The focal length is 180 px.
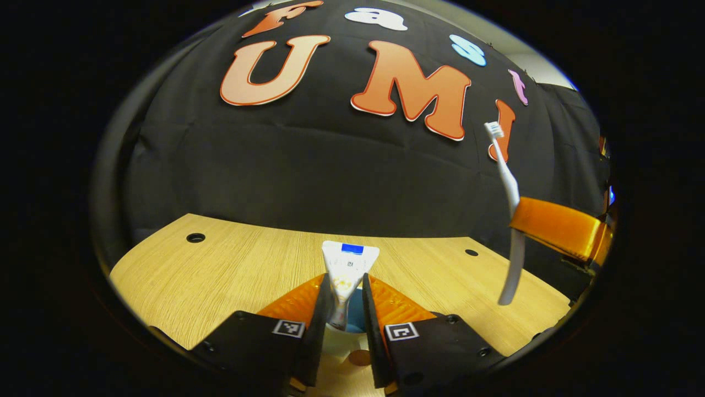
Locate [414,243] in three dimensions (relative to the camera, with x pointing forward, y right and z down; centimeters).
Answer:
(59.0, 22.9, 17.1)

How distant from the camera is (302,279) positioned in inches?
12.70

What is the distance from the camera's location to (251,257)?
351mm

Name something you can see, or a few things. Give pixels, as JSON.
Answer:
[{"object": "pale blue cup", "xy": [352, 321]}]

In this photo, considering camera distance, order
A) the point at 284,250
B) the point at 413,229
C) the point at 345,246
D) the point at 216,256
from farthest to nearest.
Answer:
the point at 413,229
the point at 284,250
the point at 216,256
the point at 345,246

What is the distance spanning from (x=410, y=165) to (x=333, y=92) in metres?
0.34

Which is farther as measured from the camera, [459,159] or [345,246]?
[459,159]

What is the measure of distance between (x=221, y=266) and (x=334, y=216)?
36.9cm

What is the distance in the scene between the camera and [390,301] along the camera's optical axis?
0.10m

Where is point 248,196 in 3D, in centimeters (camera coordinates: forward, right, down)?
(48.6, -31.9, -1.8)

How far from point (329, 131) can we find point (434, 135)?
337 mm

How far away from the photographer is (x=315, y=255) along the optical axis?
0.43 m

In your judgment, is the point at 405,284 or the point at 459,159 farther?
the point at 459,159

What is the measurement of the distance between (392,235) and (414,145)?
36.2 cm

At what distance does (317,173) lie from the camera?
19.40 inches

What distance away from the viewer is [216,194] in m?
0.46

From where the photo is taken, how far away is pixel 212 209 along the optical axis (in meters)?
0.48

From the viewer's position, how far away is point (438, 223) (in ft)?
2.08
